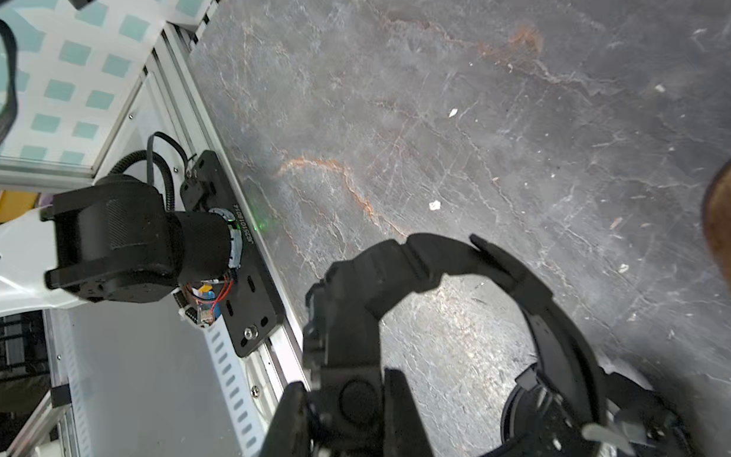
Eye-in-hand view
When the spot at pixel (38, 150) and the spot at pixel (84, 255) are compared by camera distance, the farther is the spot at pixel (38, 150).
When the tabletop located at (514, 28) and the spot at pixel (654, 72) are compared by camera distance, the farther is the tabletop located at (514, 28).
When the spot at pixel (270, 152) and the spot at pixel (49, 394) are compared by camera distance, the farther is the spot at pixel (49, 394).
When the spot at pixel (350, 341) and the spot at pixel (172, 403) are compared by camera distance, the farther is the spot at pixel (172, 403).
